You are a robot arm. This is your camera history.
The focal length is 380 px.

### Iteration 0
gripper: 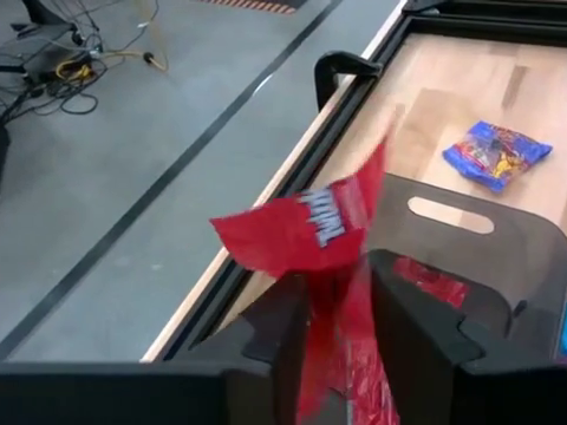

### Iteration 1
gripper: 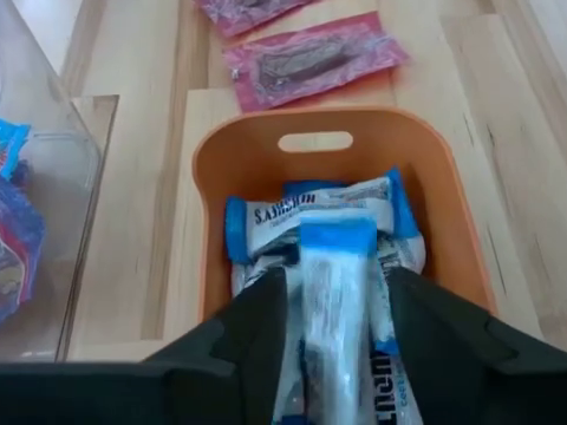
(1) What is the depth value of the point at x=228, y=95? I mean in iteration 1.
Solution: The point at x=228, y=95 is at a depth of 24.6 centimetres.
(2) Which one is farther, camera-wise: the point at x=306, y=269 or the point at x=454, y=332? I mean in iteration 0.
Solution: Of the two, the point at x=306, y=269 and the point at x=454, y=332, the farther is the point at x=306, y=269.
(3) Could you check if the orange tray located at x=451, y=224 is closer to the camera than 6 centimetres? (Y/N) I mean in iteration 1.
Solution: N
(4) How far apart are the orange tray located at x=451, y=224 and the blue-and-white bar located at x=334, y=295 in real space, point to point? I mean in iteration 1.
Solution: The segment joining the orange tray located at x=451, y=224 and the blue-and-white bar located at x=334, y=295 has a length of 5.3 centimetres.
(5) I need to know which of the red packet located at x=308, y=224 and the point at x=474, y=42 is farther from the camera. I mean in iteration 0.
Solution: Between the red packet located at x=308, y=224 and the point at x=474, y=42, the object deeper in the scene is the point at x=474, y=42.
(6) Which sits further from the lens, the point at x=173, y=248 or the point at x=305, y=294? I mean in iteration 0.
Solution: Of the point at x=305, y=294 and the point at x=173, y=248, the more distant from the viewpoint is the point at x=173, y=248.
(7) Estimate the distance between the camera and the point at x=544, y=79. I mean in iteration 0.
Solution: Along the camera's viewing axis, the point at x=544, y=79 is 40.2 centimetres out.
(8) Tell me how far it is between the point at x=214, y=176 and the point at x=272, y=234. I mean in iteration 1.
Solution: Taking depth into account, the point at x=214, y=176 and the point at x=272, y=234 are 3.5 centimetres apart.
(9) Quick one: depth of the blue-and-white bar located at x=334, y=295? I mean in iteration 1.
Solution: Along the camera's viewing axis, the blue-and-white bar located at x=334, y=295 is 13.6 centimetres out.
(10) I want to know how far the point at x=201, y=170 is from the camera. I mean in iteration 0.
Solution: Measured from the camera, the point at x=201, y=170 is 174.7 centimetres away.
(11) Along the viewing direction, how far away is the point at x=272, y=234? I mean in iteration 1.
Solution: The camera is separated from the point at x=272, y=234 by 16.3 centimetres.
